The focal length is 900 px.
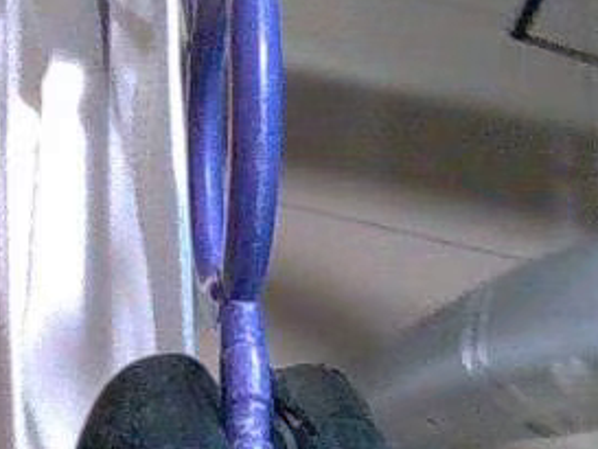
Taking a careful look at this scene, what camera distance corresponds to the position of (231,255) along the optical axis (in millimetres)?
90

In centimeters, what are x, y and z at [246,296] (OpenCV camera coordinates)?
(-0.5, 0.7, 9.1)

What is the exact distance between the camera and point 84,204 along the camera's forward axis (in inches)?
6.58

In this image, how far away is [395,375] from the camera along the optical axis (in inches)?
22.23

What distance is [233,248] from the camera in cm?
8.9

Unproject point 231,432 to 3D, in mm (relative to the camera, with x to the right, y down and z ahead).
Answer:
(-6, 19, 79)

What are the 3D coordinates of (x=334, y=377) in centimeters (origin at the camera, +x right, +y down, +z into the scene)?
(0.3, 1.6, 9.0)

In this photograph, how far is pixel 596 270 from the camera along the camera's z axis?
0.477 metres

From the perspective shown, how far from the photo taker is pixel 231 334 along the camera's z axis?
8.8 centimetres

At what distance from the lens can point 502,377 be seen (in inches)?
19.85

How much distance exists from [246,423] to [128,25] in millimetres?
116

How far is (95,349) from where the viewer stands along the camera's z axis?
153 mm

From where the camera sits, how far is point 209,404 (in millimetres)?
80
